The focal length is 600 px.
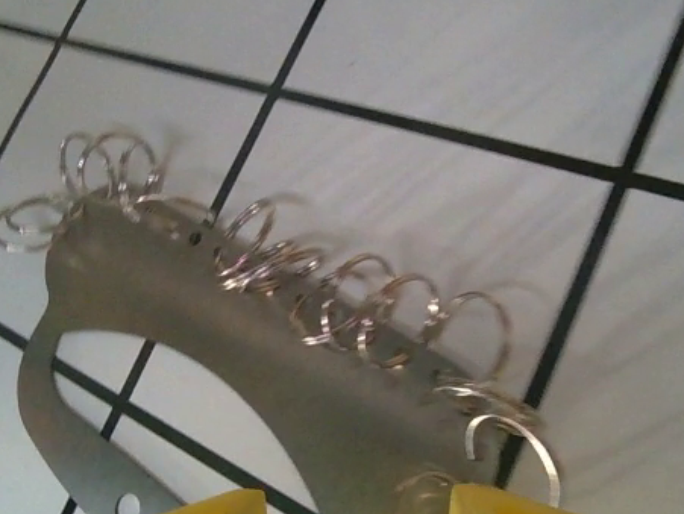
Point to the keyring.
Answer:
[164,284]

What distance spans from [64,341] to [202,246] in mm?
53

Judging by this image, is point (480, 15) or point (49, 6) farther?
point (49, 6)

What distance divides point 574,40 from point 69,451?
0.568 ft

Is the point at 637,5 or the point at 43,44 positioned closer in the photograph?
the point at 637,5

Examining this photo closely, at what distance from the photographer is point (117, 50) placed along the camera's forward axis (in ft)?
0.70

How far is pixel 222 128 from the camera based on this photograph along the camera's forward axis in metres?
0.18

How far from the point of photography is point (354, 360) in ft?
0.47

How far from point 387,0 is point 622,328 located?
112 millimetres

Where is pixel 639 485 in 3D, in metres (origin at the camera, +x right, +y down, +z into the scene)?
(0.059, 0.045, 0.114)

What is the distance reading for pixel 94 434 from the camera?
0.537 feet

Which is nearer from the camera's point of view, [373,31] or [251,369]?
[251,369]

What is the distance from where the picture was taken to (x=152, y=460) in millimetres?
155

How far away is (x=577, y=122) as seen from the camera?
0.14 meters

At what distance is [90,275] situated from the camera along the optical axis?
0.599 feet

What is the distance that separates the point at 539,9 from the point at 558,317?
0.268ft

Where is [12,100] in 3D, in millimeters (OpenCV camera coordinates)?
(-122, -58, 225)

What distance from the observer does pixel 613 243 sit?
13.2 centimetres
